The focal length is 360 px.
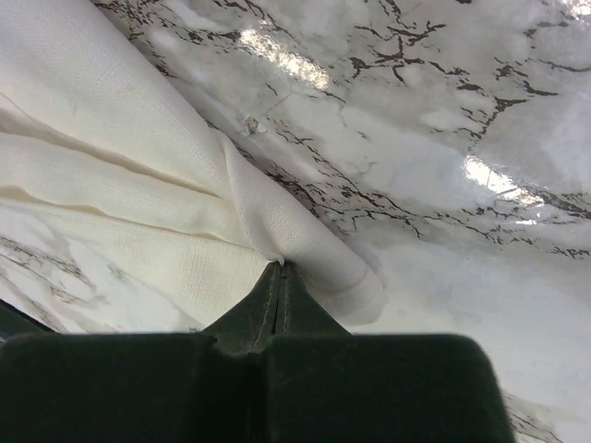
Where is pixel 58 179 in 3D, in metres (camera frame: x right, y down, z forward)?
(-0.097, -0.018, 0.146)

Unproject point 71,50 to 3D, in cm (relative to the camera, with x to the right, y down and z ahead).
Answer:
(-7.6, -5.8, 12.0)

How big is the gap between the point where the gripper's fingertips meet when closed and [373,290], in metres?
0.038

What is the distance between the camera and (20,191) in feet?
0.511

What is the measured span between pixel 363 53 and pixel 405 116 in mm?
22

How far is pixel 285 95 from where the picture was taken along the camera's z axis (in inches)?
4.66

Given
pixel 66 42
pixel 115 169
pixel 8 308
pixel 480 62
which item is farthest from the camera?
pixel 8 308

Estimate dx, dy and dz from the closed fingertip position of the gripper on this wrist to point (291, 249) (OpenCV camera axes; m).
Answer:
(0.004, -0.010, -0.013)

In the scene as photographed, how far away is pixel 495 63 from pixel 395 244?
0.068 metres

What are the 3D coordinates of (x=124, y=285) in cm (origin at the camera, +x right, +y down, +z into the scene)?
(-10.8, 3.9, 22.4)

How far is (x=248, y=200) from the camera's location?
12.8 cm

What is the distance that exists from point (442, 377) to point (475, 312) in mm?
128

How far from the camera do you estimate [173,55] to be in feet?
0.407

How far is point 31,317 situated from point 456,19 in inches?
14.95

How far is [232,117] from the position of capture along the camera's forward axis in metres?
0.130

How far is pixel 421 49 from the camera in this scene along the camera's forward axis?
0.321 feet

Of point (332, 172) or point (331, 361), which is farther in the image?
point (332, 172)

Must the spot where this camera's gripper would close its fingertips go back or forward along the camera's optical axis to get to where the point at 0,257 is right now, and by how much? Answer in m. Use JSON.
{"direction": "forward", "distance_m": 0.113}

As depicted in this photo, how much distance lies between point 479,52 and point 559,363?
12.6 cm

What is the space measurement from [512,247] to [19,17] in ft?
0.596

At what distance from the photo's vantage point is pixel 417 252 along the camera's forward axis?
136 millimetres

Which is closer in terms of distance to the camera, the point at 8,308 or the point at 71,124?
the point at 71,124

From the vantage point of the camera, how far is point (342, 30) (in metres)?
0.102

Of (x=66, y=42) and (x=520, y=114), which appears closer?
(x=520, y=114)

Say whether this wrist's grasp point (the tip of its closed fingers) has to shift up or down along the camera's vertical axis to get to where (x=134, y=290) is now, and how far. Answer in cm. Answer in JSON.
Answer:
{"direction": "down", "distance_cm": 2.2}

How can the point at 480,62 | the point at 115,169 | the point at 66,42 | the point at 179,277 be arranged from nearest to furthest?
the point at 480,62 → the point at 66,42 → the point at 115,169 → the point at 179,277

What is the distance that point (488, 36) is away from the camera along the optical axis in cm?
9.1
